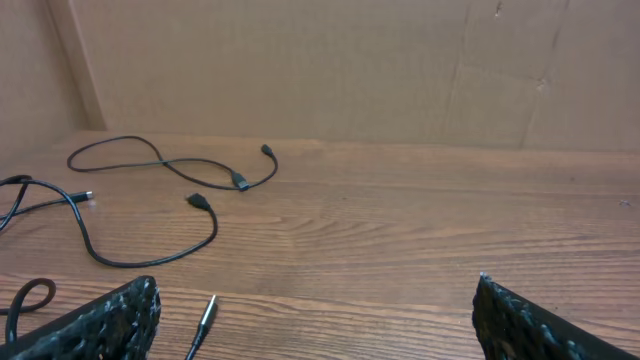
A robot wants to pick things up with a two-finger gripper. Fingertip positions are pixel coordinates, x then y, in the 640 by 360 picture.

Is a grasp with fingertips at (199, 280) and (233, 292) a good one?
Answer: No

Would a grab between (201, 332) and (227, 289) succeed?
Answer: No

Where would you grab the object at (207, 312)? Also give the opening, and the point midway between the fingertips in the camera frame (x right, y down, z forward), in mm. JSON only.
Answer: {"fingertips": [[192, 318], [225, 324]], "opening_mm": 30, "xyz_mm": [-96, 119, 275]}

